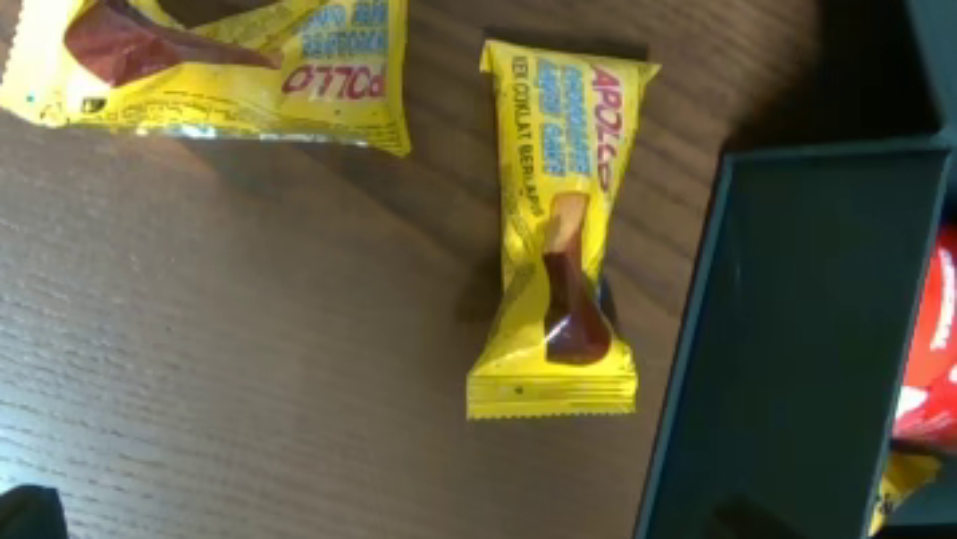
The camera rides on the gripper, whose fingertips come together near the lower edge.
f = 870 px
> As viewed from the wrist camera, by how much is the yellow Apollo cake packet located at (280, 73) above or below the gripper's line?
up 1.3 centimeters
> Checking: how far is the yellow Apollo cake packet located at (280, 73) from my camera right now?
approx. 21.0 centimeters
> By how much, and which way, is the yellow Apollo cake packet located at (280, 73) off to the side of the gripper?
left 2.2 centimeters
